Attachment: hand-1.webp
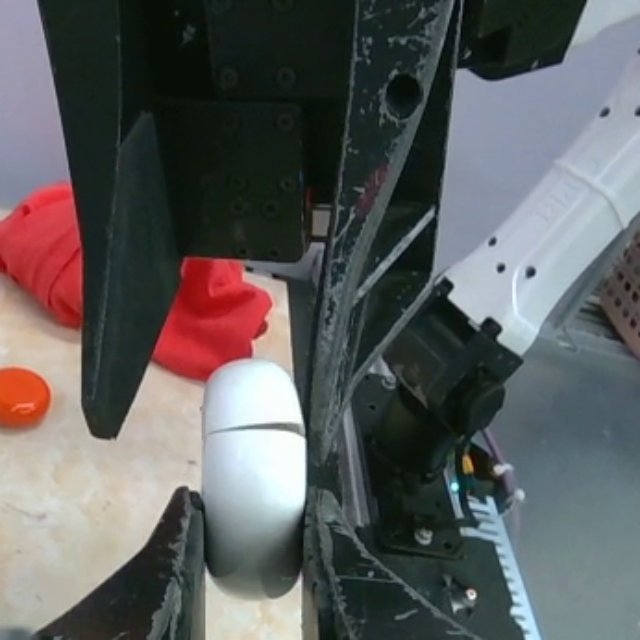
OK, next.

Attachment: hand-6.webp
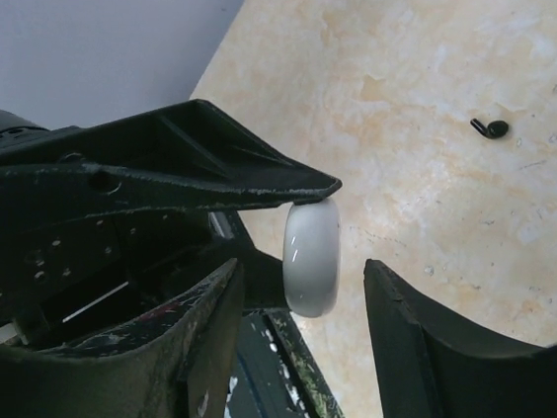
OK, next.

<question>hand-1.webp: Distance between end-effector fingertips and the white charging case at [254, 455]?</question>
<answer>23 mm.</answer>
